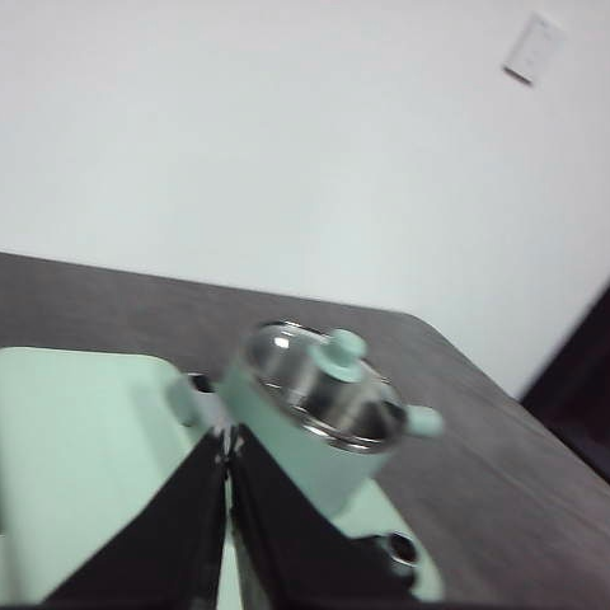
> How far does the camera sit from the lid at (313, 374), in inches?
18.7 in.
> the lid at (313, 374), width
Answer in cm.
14.1 cm.
